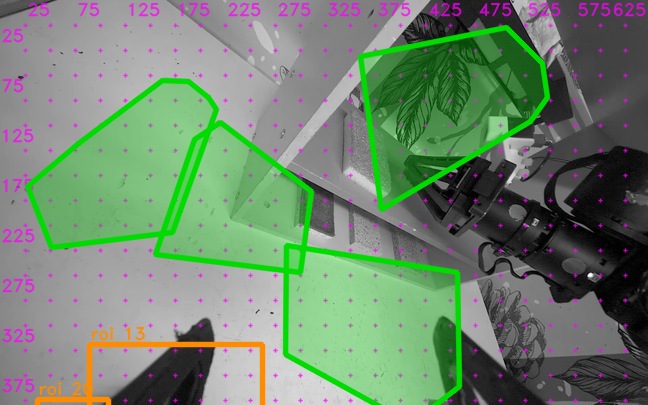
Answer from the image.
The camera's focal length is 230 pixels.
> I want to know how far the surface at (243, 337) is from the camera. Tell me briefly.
About 26.4 centimetres from the camera.
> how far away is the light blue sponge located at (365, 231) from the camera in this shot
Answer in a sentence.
The depth is 45.7 centimetres.
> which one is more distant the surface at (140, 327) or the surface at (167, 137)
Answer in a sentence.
The surface at (167, 137) sits farther back.
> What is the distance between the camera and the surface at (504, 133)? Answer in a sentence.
It's about 27.0 centimetres away.
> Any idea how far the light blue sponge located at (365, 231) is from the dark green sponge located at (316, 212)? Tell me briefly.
About 12.7 centimetres apart.
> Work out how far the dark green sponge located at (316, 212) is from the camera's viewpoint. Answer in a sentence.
It's about 38.7 centimetres away.
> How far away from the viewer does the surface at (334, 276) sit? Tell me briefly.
Maybe 38.9 centimetres.
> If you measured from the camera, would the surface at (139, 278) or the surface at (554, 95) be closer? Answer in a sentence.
The surface at (139, 278) is nearer the lens.
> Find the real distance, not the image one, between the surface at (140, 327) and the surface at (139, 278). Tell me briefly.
Close to 4.4 centimetres.
